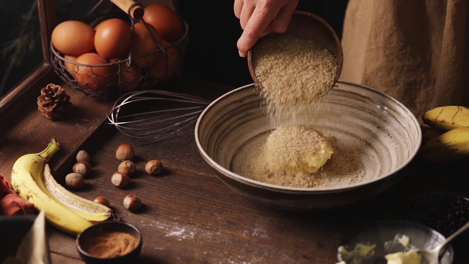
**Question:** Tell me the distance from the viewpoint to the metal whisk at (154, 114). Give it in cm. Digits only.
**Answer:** 101.8

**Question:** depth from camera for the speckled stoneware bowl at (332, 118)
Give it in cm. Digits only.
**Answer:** 93.2

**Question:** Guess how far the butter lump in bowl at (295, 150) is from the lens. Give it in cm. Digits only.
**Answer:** 85.0

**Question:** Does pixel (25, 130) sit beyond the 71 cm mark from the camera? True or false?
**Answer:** True.

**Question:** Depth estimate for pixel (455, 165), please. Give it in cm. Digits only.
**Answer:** 88.2

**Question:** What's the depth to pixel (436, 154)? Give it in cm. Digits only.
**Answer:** 85.2

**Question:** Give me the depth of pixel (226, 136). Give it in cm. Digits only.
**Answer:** 90.3

